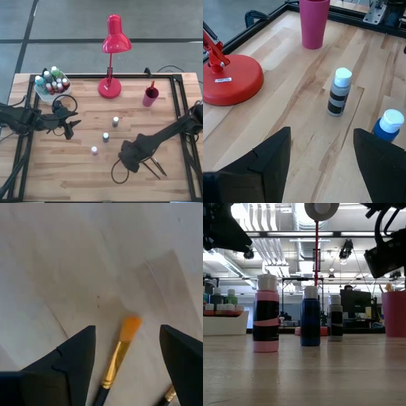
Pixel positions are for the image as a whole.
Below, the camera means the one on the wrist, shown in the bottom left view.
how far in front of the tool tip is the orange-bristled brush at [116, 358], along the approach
14 millimeters or so.

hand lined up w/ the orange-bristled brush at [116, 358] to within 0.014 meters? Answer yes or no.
No

